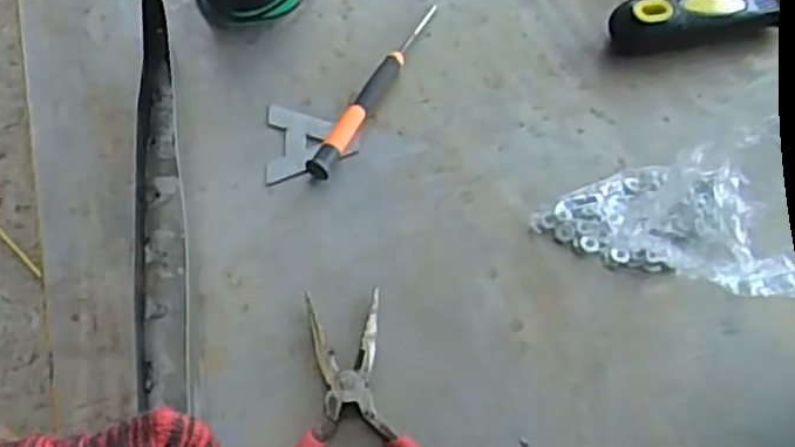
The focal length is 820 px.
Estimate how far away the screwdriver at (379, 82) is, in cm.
49.3
